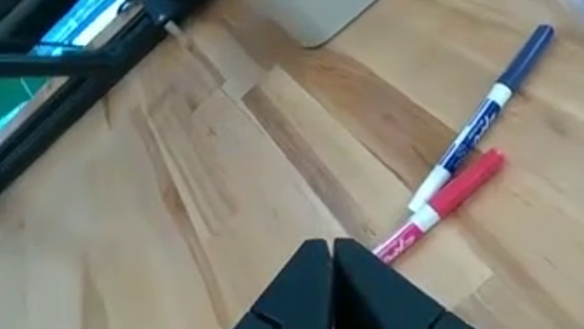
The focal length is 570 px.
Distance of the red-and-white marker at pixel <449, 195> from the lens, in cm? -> 30.2 centimeters.
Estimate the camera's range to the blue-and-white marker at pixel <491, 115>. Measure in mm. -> 320 millimeters.
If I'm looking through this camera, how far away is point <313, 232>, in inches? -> 13.9 inches.
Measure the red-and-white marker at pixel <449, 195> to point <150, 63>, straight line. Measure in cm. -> 43.9 centimeters.
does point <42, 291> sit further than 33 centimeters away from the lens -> Yep.
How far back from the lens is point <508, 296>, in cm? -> 26.2 centimeters.
